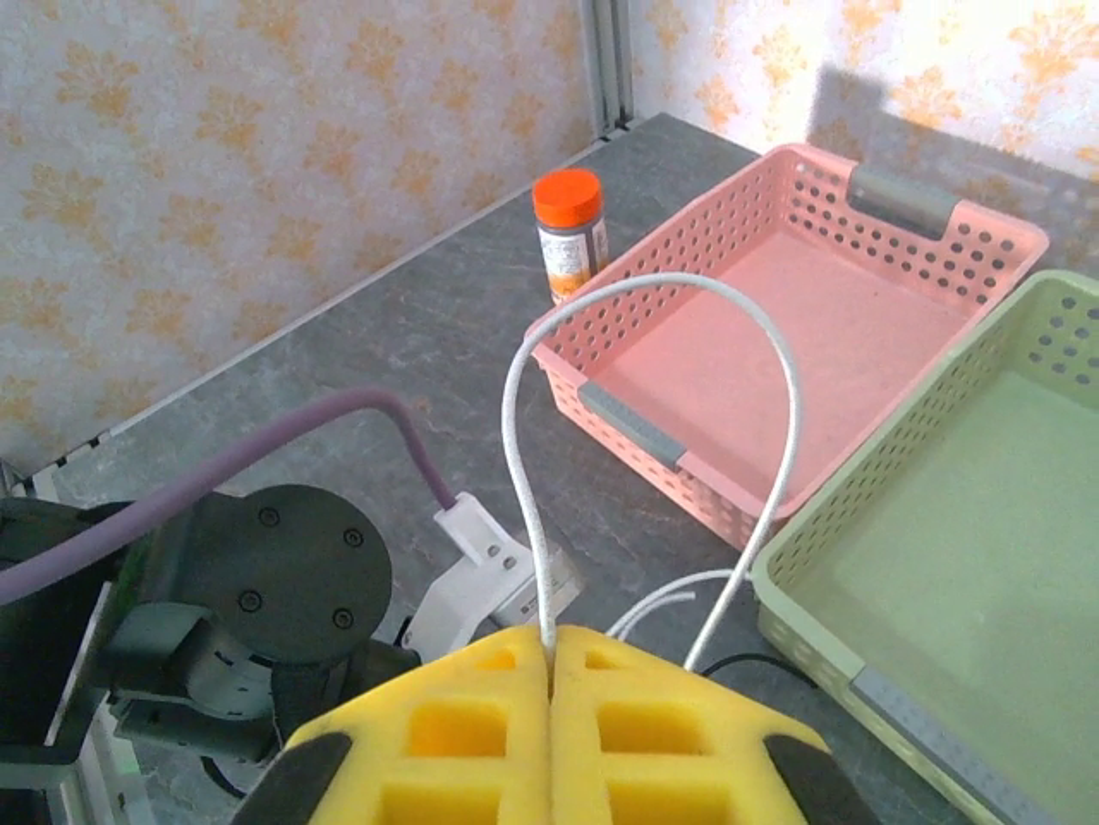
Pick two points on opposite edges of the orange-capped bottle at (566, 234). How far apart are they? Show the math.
Physical size ≈ 5.0 cm
Edges: (541, 240), (606, 227)
Apparent size = sqrt((606 - 541)^2 + (240 - 227)^2) = 66 px
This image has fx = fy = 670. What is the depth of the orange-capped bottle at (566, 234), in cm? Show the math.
Depth = focal length * physical size / apparent size = 670 * 5.0 / 66 = 50.8 cm
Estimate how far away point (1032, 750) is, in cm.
32.6
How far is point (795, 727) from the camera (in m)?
0.065
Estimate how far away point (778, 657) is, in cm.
37.4
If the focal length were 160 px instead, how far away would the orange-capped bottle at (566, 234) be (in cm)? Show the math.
Depth = focal length * physical size / apparent size = 160 * 5.0 / 66 = 12.1 cm
